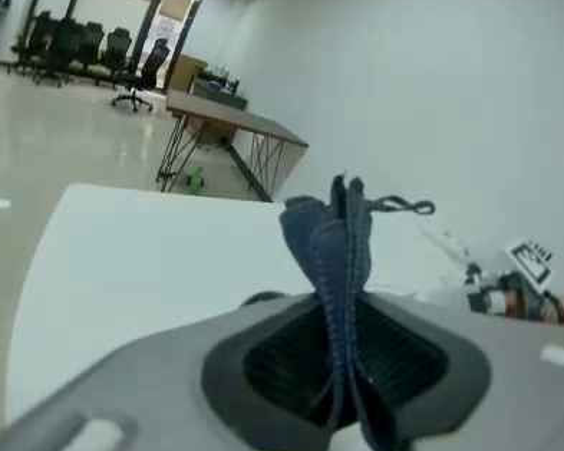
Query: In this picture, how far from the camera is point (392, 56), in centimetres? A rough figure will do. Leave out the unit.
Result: 95
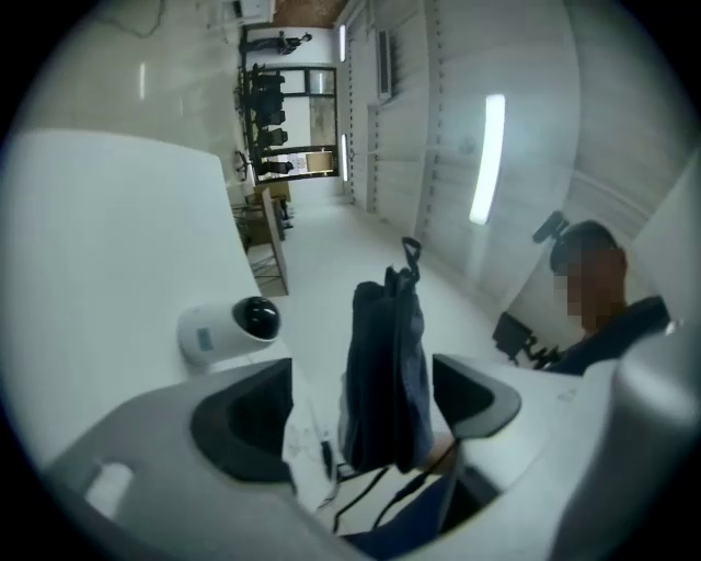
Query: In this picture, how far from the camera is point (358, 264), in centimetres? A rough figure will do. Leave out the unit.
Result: 212
